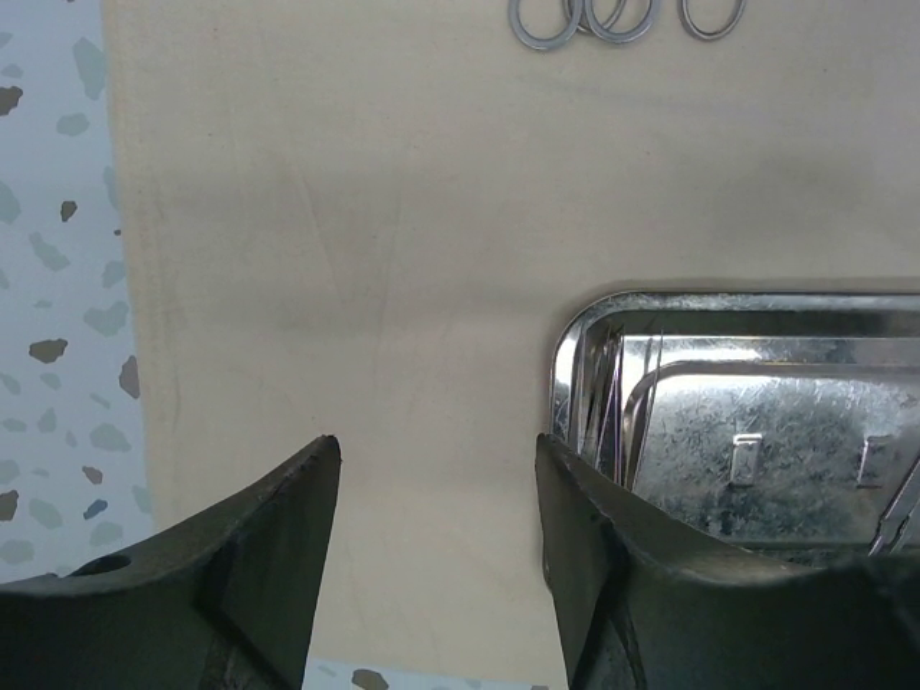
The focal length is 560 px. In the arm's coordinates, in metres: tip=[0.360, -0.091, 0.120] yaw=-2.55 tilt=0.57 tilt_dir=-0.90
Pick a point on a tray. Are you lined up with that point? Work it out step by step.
Tray: pixel (758, 416)
Spot straight below the gripper: (459, 341)
Error right in the picture ≈ 0.136 m
Error up in the picture ≈ -0.032 m
Picture right, in the arm's axes = (cos(yaw), sin(yaw)) = (cos(-2.55), sin(-2.55)) = (-0.830, -0.558)
Picture up, in the arm's axes = (-sin(yaw), cos(yaw)) = (0.558, -0.830)
Move = error right × picture right + error up × picture up = 0.136 × (-0.830, -0.558) + (-0.032) × (0.558, -0.830) = (-0.131, -0.049) m
New position = tip + move = (0.360, -0.091) + (-0.131, -0.049) = (0.229, -0.140) m
Length of the move = √((-0.131)² + (-0.049)²) = 0.140 m
Lined up (within 0.02 m)? 0.140 ≥ 0.02, so no
